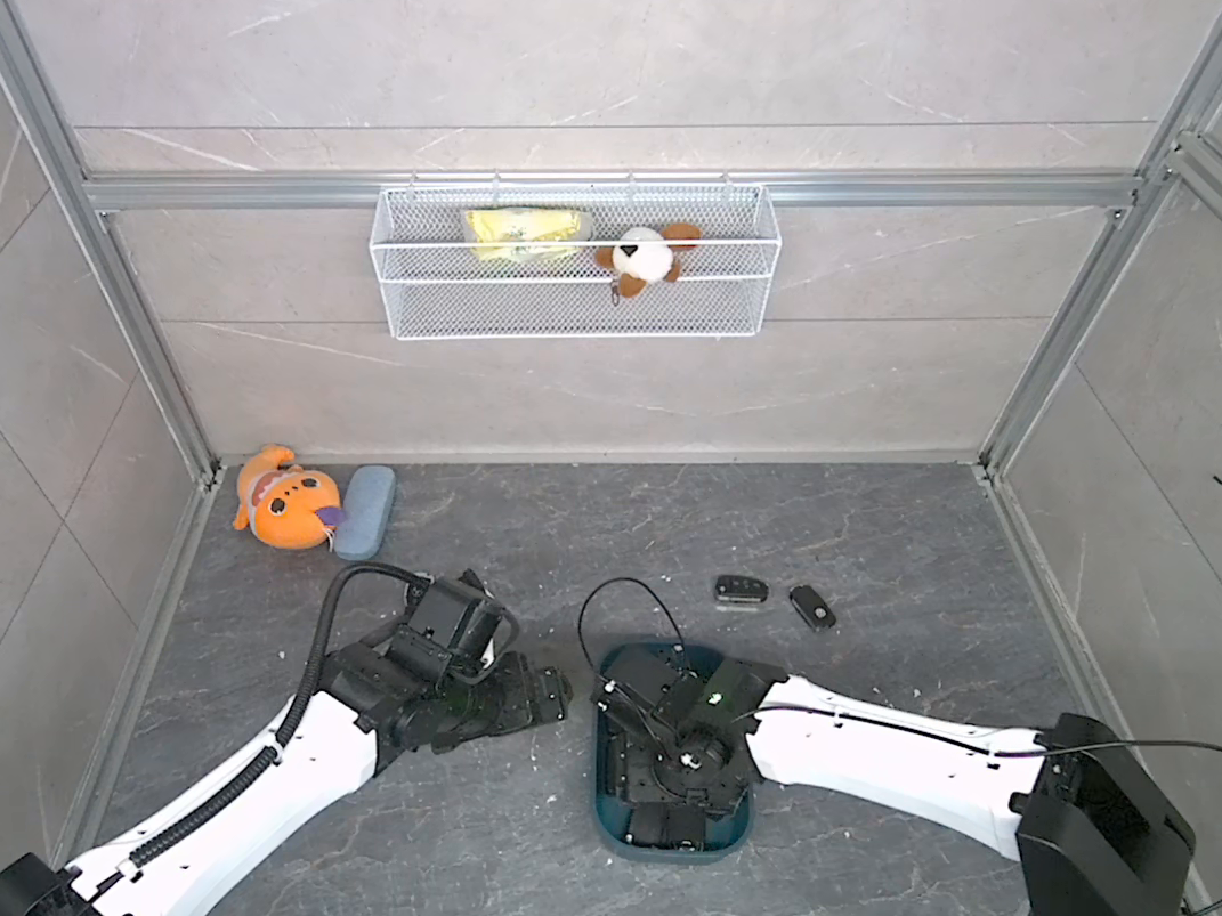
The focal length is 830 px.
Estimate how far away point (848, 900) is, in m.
0.841
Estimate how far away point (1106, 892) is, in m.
0.440
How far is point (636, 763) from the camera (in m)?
0.767
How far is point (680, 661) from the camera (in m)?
0.797
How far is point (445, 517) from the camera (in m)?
1.170
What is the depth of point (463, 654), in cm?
63.9
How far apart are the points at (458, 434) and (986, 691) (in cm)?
78.3
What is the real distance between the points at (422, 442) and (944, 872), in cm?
87.5
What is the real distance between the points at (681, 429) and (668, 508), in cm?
13.7
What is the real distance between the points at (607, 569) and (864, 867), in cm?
46.0
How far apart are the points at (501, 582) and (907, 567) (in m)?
0.541
